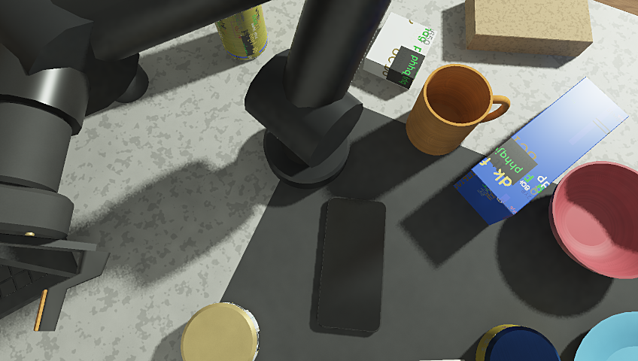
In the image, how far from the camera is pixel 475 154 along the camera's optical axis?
0.539 metres

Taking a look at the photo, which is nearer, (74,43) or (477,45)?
(74,43)

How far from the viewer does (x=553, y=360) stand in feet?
1.426

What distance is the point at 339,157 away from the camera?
50.0 cm

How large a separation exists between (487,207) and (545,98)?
0.664 feet

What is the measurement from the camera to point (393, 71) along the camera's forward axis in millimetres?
543

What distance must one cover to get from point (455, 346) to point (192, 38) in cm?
55.0

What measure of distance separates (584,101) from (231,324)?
498mm

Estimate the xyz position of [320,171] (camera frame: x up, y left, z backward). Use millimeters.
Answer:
(11, -2, -495)

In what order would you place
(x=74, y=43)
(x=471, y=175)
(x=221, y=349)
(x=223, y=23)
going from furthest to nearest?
1. (x=223, y=23)
2. (x=471, y=175)
3. (x=221, y=349)
4. (x=74, y=43)

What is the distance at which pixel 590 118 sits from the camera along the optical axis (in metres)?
0.480

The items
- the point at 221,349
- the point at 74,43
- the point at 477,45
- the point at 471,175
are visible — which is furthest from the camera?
the point at 477,45

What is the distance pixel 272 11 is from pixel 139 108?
243 mm

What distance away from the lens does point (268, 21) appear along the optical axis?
0.598 metres

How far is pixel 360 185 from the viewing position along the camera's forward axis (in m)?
0.527

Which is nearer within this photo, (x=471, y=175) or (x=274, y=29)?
(x=471, y=175)

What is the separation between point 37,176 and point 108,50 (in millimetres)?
102

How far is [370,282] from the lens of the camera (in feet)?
1.588

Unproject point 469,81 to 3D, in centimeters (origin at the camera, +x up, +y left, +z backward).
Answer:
(12.1, -18.3, -48.5)

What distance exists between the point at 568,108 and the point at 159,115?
20.88 inches

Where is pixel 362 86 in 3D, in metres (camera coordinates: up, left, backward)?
(0.134, -0.062, -0.568)

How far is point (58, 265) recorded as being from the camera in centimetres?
44.6

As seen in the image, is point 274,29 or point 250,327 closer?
point 250,327
